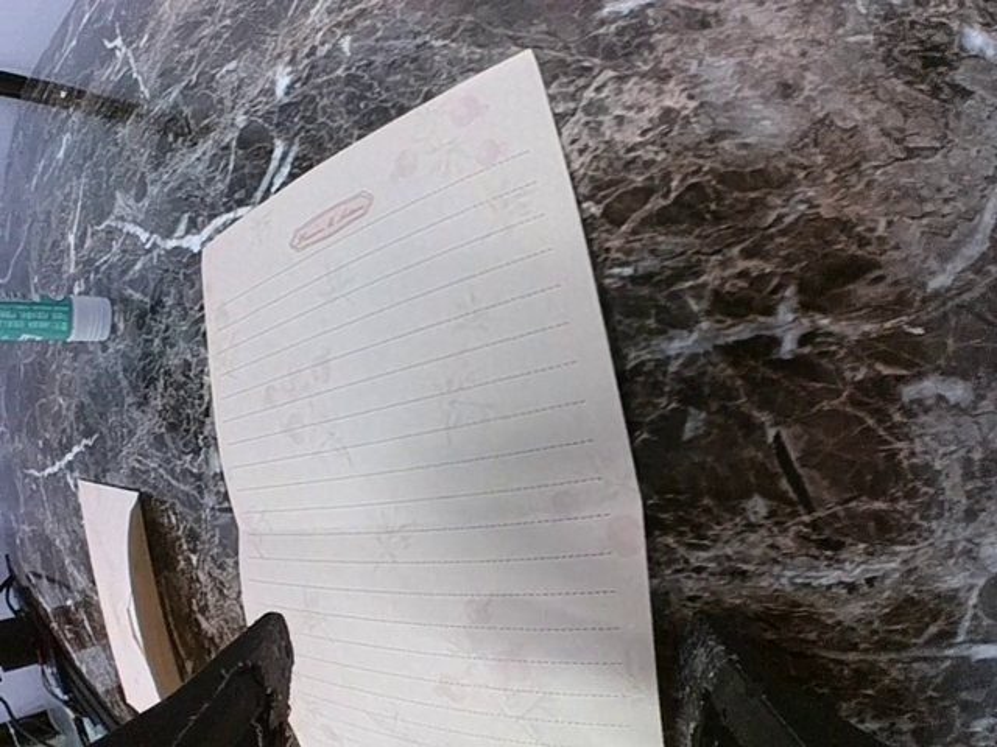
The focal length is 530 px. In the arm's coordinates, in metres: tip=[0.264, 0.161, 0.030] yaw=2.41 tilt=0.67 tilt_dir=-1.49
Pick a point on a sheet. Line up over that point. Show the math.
Sheet: at (427, 459)
Going straight down, the gripper lands at: (529, 608)
Error right in the image ~ -0.027 m
Error up in the image ~ 0.032 m
Image right, in the arm's axes = (cos(yaw), sin(yaw)) = (cos(2.41), sin(2.41)) = (-0.744, 0.668)
Image up, in the arm's axes = (-sin(yaw), cos(yaw)) = (-0.668, -0.744)
Move = error right * image right + error up * image up = -0.027 * (-0.744, 0.668) + 0.032 * (-0.668, -0.744) = (-0.001, -0.042) m
New position = tip + move = (0.264, 0.161) + (-0.001, -0.042) = (0.263, 0.119) m
Distance to move = sqrt((-0.001)**2 + (-0.042)**2) = 0.042 m
Already lined up (within 0.02 m)? 0.042 >= 0.02, so no
